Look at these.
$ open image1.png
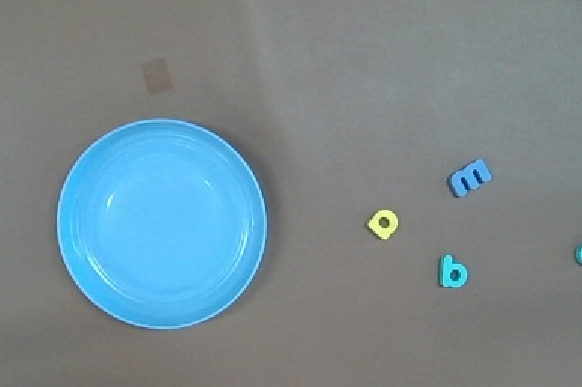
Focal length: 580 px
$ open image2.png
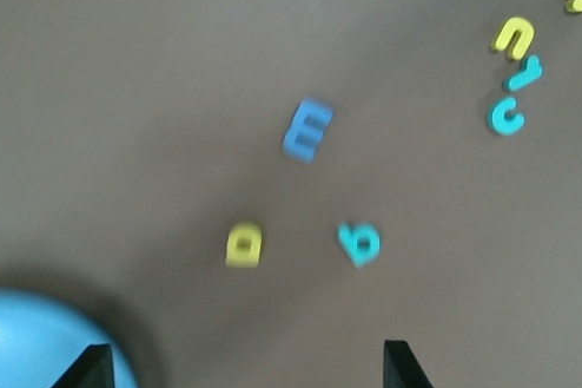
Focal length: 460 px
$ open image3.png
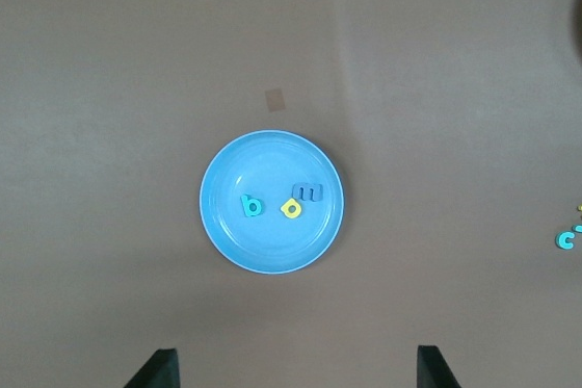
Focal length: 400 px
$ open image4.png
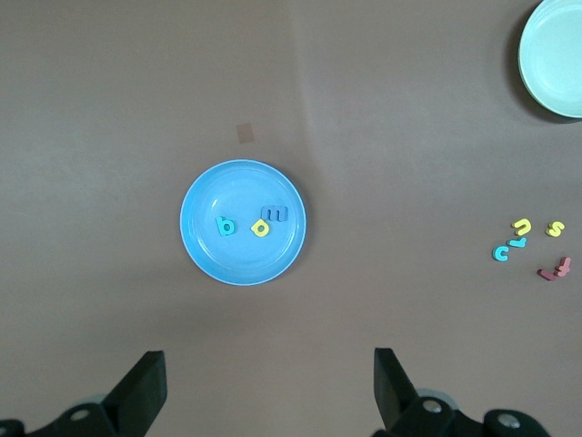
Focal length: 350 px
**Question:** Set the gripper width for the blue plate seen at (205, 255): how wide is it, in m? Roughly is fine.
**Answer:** about 0.20 metres

